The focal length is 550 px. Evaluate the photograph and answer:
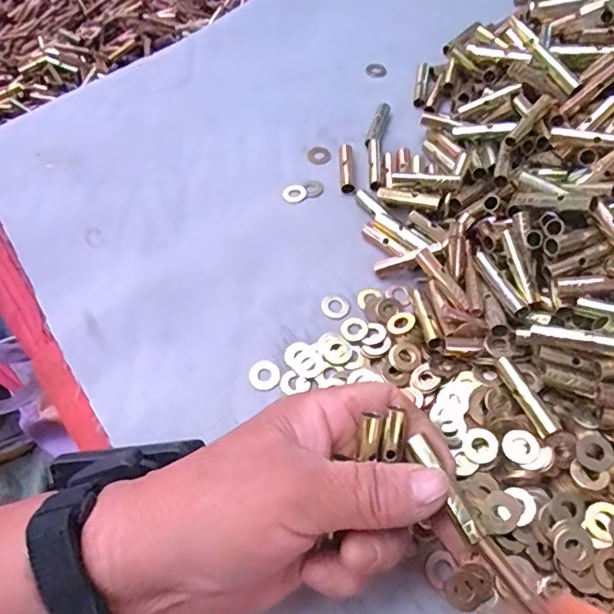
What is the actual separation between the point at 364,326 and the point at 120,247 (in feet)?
0.540

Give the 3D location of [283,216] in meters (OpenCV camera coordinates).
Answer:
(-0.016, -0.061, 0.368)

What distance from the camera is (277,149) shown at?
405mm

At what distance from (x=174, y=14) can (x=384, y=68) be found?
0.404 metres

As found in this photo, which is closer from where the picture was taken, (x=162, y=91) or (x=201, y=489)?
(x=201, y=489)

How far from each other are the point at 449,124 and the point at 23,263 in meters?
0.303

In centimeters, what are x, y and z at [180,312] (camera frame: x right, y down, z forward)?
(-7.5, 0.3, 32.5)

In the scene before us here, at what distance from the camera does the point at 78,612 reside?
0.196 m

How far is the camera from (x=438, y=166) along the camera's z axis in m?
0.370

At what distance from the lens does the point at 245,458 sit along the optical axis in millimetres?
201

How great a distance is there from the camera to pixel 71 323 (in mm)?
321

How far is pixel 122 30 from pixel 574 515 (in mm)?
750

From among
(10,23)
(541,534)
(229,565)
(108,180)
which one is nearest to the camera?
(229,565)

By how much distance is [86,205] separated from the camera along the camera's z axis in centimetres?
36.3

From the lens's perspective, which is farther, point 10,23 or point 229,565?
point 10,23

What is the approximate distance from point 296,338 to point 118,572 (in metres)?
0.159

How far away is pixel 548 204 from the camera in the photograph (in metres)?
0.303

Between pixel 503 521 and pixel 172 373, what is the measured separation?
0.612ft

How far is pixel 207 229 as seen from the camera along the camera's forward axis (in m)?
0.359

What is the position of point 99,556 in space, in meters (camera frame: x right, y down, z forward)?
(-0.073, 0.089, 0.195)

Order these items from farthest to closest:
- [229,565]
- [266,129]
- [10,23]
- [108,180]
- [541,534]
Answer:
[10,23]
[266,129]
[108,180]
[541,534]
[229,565]

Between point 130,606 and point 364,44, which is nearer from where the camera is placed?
point 130,606

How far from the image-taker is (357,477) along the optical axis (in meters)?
0.201
